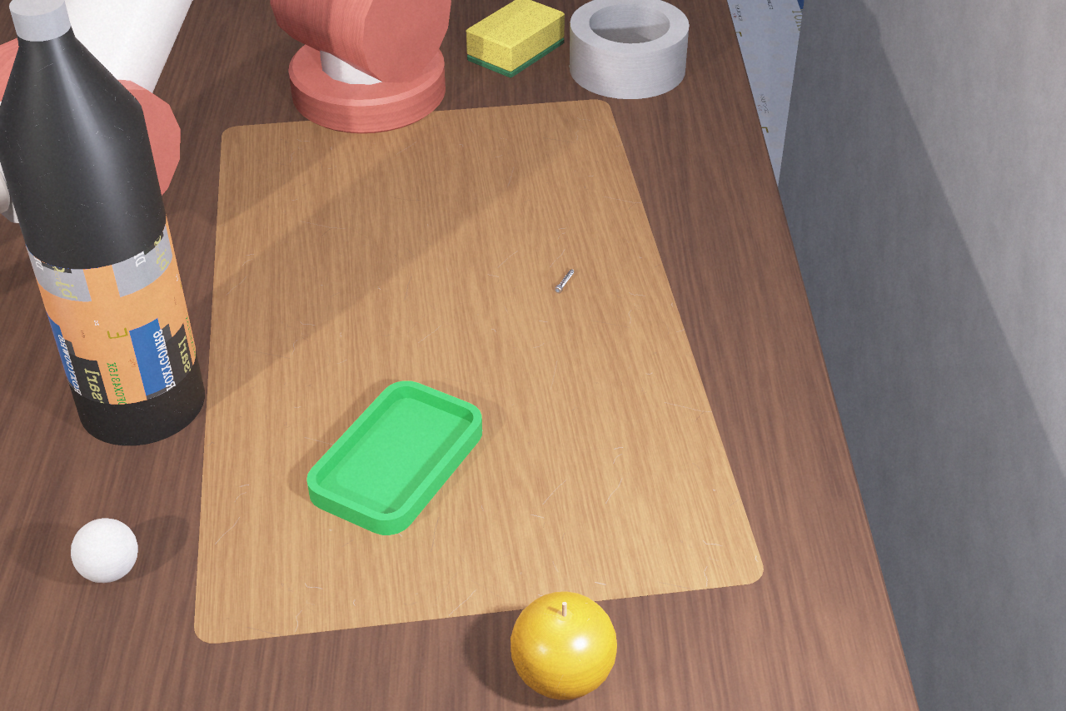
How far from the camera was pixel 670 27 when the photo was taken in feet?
4.229

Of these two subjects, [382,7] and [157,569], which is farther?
[382,7]

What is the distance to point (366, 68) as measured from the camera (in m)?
1.195

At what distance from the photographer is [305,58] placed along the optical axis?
1.274 meters

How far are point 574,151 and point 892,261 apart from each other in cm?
56.8

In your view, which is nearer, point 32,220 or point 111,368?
point 32,220

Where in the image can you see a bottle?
(97,234)

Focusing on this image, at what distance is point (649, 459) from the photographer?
3.088ft

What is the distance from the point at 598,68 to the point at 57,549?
0.661m

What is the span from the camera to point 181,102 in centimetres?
128.3

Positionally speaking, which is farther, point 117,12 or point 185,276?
point 185,276

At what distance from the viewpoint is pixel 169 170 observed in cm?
104.6

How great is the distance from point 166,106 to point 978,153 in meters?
0.763

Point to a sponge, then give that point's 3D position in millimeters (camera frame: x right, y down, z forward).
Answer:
(515, 37), at (-17, -301, 1305)

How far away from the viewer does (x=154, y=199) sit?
85.9cm

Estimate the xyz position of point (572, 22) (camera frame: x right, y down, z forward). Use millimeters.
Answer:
(37, -313, 1298)

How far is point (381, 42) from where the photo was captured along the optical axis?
1.187 meters

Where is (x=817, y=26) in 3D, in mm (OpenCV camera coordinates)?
(411, -477, 2000)

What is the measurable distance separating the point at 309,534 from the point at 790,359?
1.228 feet
